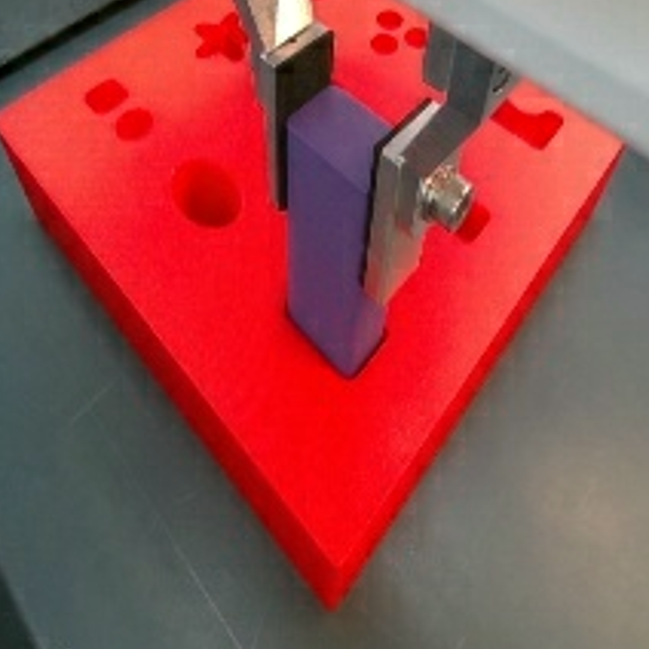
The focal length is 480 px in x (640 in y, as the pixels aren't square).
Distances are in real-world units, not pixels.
how far point (26, 472) from point (240, 316)

10.9 cm

how far point (84, 521) from point (148, 503)

2.6 cm

how far point (638, 188) from point (96, 396)

31.5 cm

Checking: how far is point (148, 503) from my camera right now?

19.4 cm

Are the camera and point (96, 396) separated by more than 10 cm? Reply YES or NO.

YES

is the camera less than 30 cm away from point (26, 472)
Reply YES or NO.

YES

Check whether point (638, 188) lies at a greater depth than point (635, 295). Reply YES or NO.

YES

